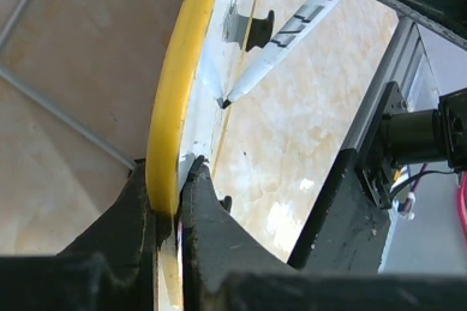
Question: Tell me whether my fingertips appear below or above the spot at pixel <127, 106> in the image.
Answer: The fingertips appear below the spot at pixel <127, 106> in the image.

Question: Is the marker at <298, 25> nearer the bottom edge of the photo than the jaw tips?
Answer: No.

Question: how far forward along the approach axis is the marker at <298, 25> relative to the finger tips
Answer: 0.075 meters.

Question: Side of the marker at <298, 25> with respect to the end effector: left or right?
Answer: Right, judging by the image.

